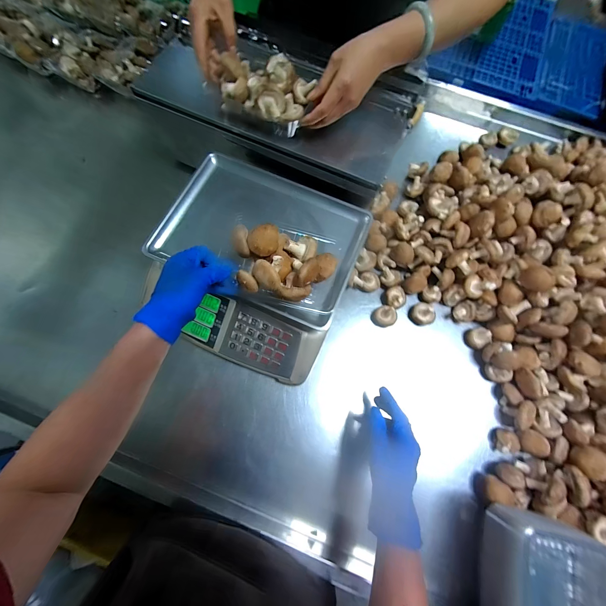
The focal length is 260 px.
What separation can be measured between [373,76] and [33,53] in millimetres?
968

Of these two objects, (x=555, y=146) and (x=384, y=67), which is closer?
(x=384, y=67)

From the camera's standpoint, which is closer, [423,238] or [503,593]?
[503,593]

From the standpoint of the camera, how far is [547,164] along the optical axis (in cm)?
62.7

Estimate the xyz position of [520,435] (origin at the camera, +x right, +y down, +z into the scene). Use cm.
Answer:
(40.3, 24.5, 48.8)

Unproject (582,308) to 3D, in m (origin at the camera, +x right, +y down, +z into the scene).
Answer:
(0.528, 0.010, 0.498)

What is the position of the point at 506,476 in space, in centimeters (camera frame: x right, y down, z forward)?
(34.7, 29.6, 44.9)

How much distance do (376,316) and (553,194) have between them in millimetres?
446

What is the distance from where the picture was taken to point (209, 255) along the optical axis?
360 mm

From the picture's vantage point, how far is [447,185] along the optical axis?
635 millimetres

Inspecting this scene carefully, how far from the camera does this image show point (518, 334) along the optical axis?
536mm

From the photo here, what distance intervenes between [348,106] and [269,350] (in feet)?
1.409

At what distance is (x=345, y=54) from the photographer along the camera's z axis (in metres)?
0.392

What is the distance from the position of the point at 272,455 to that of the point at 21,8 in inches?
56.82

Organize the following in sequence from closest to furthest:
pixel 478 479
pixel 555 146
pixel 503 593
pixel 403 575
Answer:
pixel 403 575
pixel 503 593
pixel 478 479
pixel 555 146

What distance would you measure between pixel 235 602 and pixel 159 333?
0.829 feet

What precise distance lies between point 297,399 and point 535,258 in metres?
0.547

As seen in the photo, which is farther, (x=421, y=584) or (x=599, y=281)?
(x=599, y=281)

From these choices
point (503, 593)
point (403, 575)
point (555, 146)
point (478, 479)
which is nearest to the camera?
point (403, 575)

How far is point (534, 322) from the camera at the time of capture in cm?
49.9

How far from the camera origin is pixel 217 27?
469mm

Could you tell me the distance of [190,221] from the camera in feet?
1.557

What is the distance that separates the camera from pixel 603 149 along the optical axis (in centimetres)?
71.9
